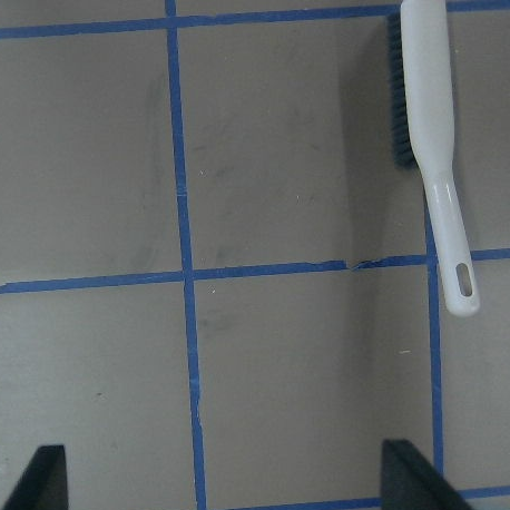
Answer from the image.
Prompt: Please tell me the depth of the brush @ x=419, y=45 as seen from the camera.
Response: 17.2 in

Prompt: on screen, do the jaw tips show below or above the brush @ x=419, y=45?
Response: Below

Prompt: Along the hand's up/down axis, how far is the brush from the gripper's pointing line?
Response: Up by 8.7 in

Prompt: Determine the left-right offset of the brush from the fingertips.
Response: Right by 7.4 in

